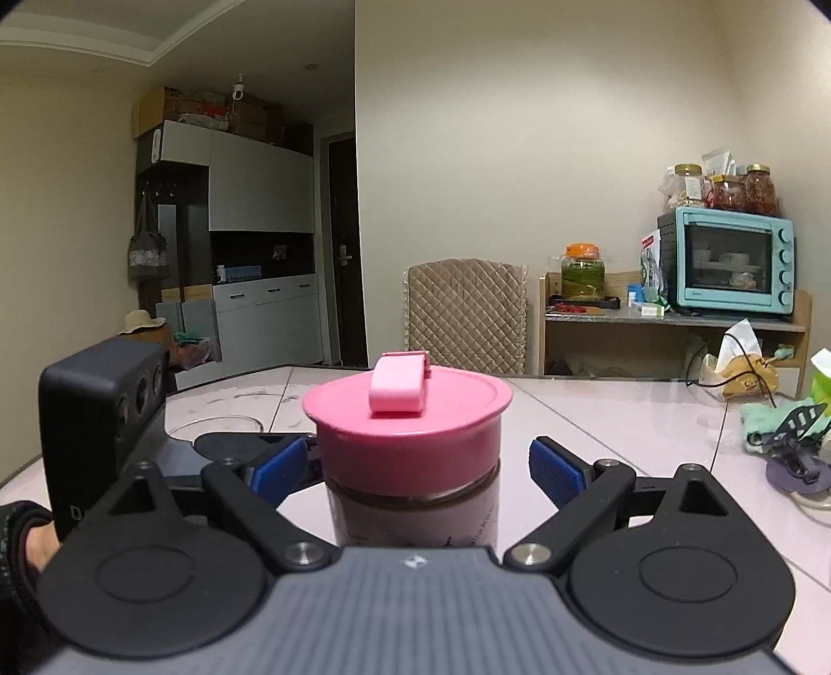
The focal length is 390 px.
Input: If a sheet slid horizontally across the camera's lens and covered the pink cap near <411, 427> before the jar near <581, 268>, which side did it come in from, right or left?
(1) right (2) left
Output: 2
Input: If a vertical line swept across the image from left to right, which would it hit last: the pink cap near <411, 427> or the jar?
(1) the jar (2) the pink cap
Output: 1
Input: If pixel size alone were used to judge real size, would that method underestimate or overestimate the jar relative to the pink cap near <411, 427>?
(1) underestimate (2) overestimate
Output: 1
